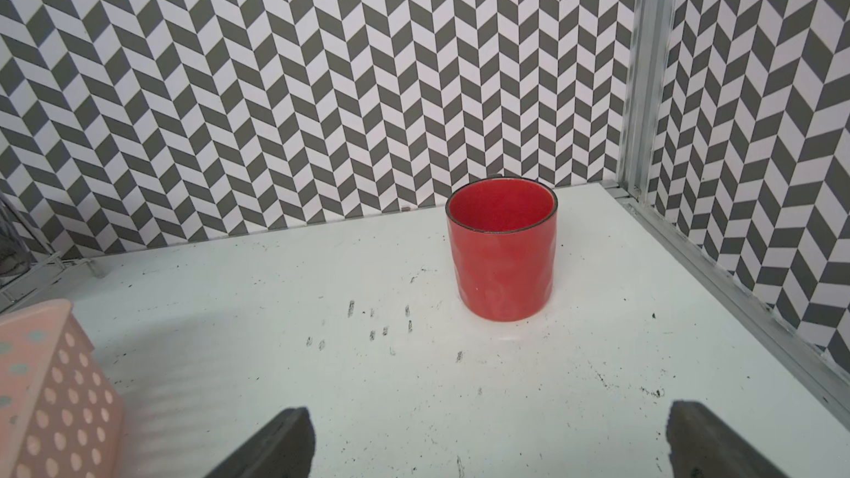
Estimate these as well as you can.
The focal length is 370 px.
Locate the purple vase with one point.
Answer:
There isn't a purple vase in this view.
Looking at the gripper, is the red mug at (504,250) off to its left or its right?
Answer:
Right.
